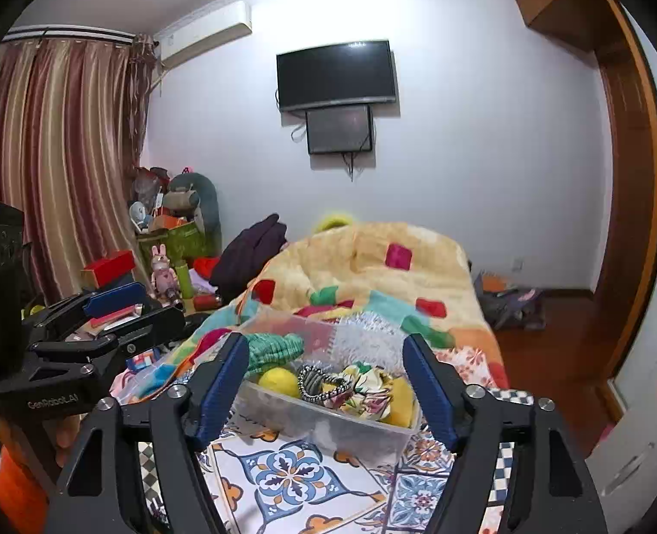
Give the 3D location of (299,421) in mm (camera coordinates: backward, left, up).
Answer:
(-238, 29, -157)

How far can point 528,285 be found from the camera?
153.9 cm

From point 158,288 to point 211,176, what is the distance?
104.4 centimetres

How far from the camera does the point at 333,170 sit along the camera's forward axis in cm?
159.2

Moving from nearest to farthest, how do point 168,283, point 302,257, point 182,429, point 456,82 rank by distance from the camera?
point 182,429 < point 302,257 < point 168,283 < point 456,82

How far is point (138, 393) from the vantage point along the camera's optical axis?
446 millimetres

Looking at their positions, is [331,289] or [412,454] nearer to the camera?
[412,454]

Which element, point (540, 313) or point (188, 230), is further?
point (188, 230)

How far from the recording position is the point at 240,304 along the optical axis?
2.631ft

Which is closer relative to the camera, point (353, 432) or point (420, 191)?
point (353, 432)

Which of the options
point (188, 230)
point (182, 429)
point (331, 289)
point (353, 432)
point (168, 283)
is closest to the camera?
point (182, 429)

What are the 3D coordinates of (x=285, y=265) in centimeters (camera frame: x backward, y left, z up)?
(-93.2, 15.1, 0.6)

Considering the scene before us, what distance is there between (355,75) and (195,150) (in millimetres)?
1280

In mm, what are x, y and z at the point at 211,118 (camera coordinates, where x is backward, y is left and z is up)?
(-1604, 858, 1100)

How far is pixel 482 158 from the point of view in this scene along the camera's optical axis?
1338 mm

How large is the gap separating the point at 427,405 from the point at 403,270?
0.77 meters

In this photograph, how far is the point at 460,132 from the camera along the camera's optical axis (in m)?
1.31

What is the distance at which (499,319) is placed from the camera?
126.4cm

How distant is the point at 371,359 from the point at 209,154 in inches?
74.65

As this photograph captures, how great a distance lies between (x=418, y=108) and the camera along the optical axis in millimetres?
1323

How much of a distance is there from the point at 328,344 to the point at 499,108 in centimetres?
171.6

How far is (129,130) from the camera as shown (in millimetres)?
1471

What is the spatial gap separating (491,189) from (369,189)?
2.608 ft
